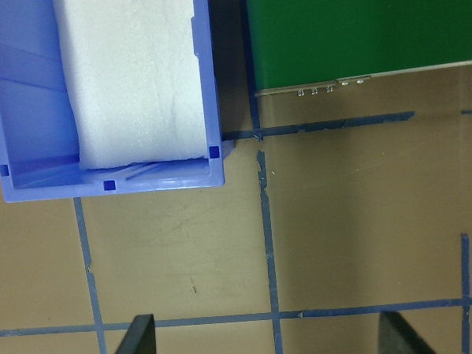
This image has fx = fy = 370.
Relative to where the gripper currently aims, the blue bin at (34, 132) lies 21.2 centimetres left and 9.2 centimetres up.
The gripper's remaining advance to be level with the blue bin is 21.0 centimetres.
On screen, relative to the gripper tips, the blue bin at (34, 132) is higher.
